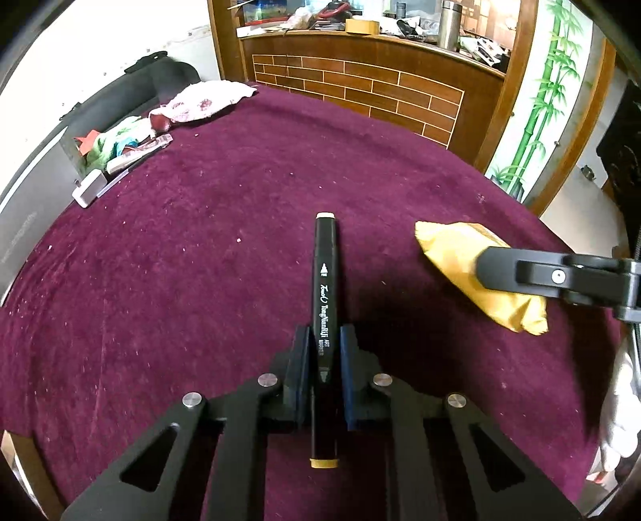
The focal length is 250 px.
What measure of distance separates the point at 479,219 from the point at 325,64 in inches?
34.43

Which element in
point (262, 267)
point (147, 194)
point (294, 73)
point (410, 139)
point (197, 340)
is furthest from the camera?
point (294, 73)

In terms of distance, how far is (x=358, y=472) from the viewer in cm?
9.2

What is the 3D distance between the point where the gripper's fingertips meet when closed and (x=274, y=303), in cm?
3.4

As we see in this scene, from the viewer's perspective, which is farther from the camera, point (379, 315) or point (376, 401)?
point (379, 315)

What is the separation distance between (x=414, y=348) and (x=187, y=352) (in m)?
0.132

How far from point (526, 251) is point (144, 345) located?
215 mm

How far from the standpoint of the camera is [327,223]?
15.5 centimetres

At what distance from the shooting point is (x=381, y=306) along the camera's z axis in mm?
139

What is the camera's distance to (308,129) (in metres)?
0.243

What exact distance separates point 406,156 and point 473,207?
3.24 inches

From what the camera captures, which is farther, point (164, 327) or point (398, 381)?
point (164, 327)

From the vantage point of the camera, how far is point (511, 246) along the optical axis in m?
0.159

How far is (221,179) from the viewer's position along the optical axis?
204 mm

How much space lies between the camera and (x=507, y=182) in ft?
2.340

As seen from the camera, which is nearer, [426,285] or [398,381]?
[398,381]

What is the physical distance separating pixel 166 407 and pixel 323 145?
0.253 meters

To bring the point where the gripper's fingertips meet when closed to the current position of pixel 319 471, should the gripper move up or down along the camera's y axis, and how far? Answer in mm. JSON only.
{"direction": "down", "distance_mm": 67}

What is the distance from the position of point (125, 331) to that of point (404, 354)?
0.608 ft

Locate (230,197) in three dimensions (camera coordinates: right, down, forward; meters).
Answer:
(-0.077, -0.059, 0.191)

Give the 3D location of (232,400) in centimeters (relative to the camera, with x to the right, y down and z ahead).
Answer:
(-2.7, 4.0, 6.3)

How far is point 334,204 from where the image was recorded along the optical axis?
18.3 centimetres

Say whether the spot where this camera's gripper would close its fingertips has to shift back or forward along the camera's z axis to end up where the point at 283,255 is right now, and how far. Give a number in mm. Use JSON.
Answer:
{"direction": "forward", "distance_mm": 29}

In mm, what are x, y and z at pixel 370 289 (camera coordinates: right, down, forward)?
(29, 13, 145)

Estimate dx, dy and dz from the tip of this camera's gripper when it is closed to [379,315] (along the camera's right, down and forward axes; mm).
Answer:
(33, -8, 6)

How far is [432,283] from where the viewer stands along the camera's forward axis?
145 mm

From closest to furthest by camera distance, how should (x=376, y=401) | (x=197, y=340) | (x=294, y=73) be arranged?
1. (x=376, y=401)
2. (x=197, y=340)
3. (x=294, y=73)
